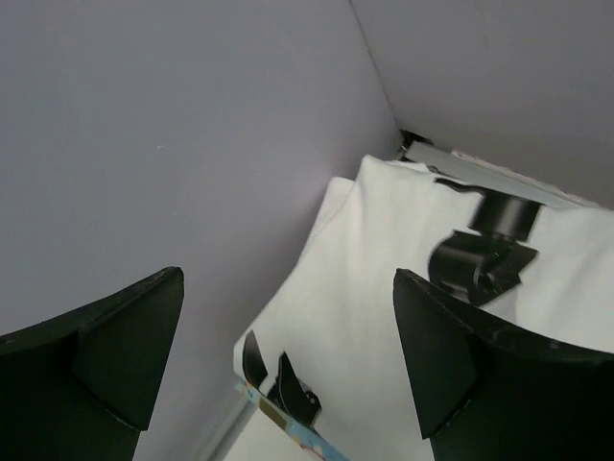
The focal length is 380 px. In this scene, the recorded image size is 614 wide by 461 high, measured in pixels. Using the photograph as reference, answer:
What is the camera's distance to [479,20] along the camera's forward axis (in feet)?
0.705

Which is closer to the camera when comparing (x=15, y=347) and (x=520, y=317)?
(x=15, y=347)

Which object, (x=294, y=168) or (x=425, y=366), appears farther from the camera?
(x=294, y=168)

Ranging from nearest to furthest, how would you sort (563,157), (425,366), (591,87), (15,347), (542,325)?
(15,347)
(425,366)
(591,87)
(542,325)
(563,157)

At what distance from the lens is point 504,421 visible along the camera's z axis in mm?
68

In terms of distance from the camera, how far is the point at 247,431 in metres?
0.357

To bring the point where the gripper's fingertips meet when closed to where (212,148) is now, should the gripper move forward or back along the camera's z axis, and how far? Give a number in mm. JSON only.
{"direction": "forward", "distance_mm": 96}

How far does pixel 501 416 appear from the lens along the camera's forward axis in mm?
68

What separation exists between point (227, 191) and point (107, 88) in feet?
0.350

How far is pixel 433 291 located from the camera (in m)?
0.113

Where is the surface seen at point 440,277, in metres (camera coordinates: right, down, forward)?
(0.100, 0.031, 0.267)

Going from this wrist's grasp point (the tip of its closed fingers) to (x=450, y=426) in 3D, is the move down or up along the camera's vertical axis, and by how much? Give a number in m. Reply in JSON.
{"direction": "down", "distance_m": 0.030}

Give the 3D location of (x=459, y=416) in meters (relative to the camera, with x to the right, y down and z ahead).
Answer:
(0.037, 0.042, 0.087)

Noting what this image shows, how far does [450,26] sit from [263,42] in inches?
4.61

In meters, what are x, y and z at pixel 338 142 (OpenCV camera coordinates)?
(0.034, -0.082, 0.338)

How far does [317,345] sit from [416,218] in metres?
0.125

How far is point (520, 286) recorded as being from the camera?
24.5cm

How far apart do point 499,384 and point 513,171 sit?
0.317 meters

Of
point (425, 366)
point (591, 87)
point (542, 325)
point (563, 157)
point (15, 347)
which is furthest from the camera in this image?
point (563, 157)

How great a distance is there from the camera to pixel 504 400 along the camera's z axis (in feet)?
0.219

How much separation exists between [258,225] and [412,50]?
0.178 m

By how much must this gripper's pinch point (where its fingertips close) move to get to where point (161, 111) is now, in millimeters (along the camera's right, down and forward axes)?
(-72, -85, 60)

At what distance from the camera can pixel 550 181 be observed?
310mm

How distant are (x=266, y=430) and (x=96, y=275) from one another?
219mm

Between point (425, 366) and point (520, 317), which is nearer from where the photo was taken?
point (425, 366)

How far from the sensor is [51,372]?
73 millimetres

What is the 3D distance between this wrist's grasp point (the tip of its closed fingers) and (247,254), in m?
0.178
